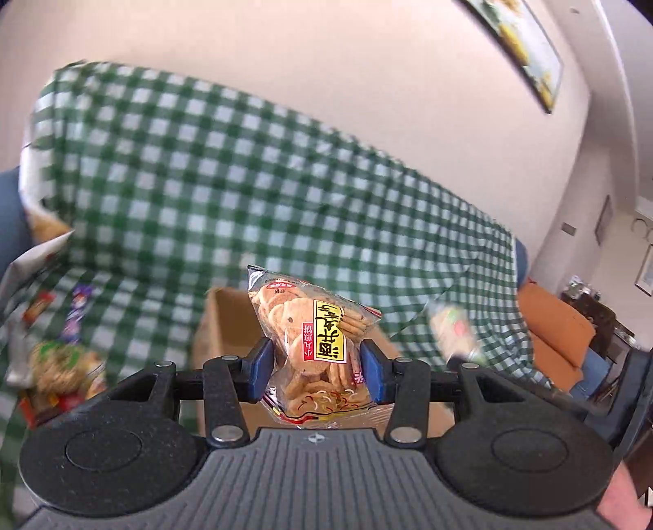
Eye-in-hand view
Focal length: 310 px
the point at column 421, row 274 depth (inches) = 34
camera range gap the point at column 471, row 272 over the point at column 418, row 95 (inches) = 7
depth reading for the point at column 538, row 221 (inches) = 59
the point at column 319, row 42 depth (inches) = 26
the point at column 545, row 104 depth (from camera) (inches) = 43
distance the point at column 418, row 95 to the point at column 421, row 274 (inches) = 23
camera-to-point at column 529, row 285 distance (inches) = 52
